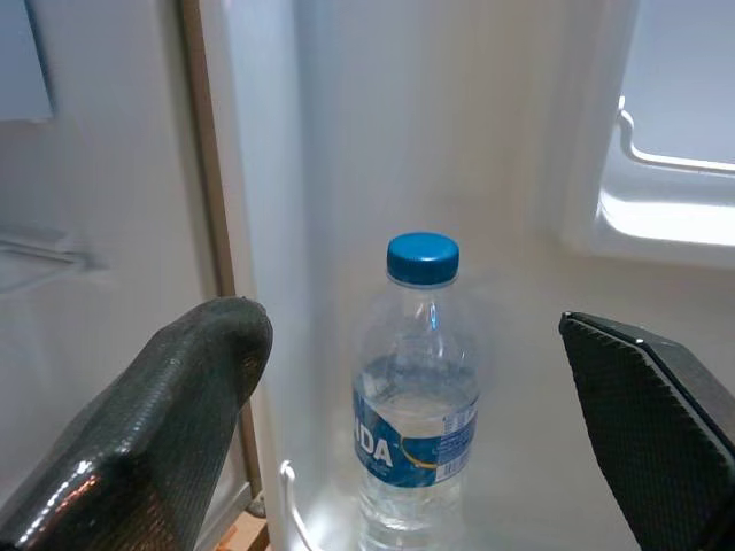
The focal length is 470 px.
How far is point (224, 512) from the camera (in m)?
0.365
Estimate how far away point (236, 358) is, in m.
0.085
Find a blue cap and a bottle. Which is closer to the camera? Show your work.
Blue cap: at (422, 258), depth ≈ 18.3 cm
Bottle: at (415, 375), depth ≈ 20.8 cm
Comparison: 18.3 < 20.8
Closer: blue cap
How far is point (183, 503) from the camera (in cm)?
6.6
